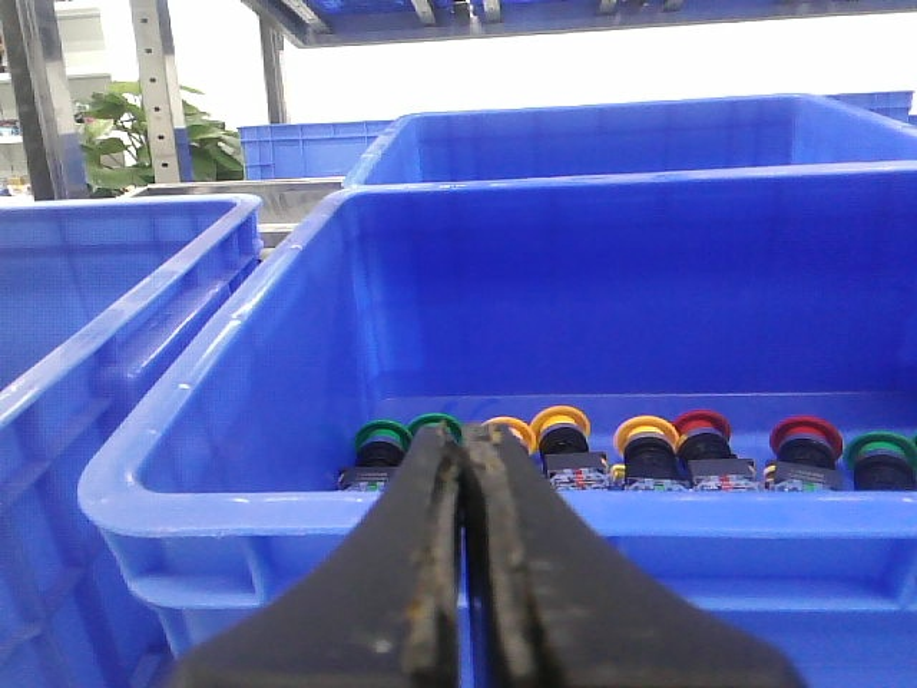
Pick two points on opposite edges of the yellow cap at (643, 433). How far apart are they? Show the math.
True size ≈ 3.6 cm
Edges: (614, 437), (675, 429)
Apparent size = √((675 − 614)² + (437 − 429)²) = 62 px
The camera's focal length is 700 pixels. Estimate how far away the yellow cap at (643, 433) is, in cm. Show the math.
Distance = focal length × true size / apparent size = 700 × 3.6 / 62 = 40.6 cm
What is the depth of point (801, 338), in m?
0.49
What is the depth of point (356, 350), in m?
0.48
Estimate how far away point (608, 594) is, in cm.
6.8
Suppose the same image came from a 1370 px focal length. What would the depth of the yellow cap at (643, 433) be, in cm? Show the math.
Distance = focal length × true size / apparent size = 1370 × 3.6 / 62 = 79.5 cm
